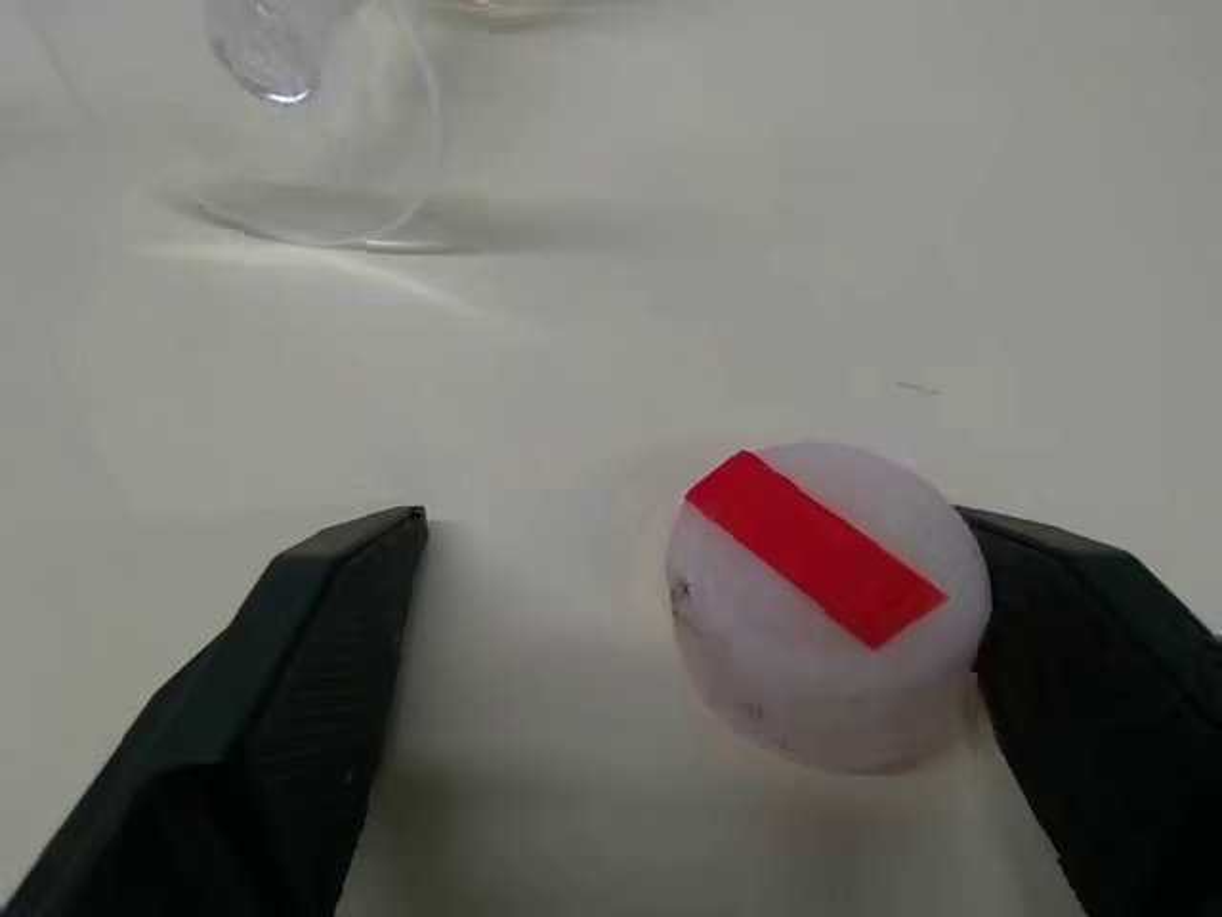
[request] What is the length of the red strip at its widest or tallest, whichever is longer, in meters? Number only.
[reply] 0.026
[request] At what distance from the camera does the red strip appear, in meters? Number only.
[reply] 0.078
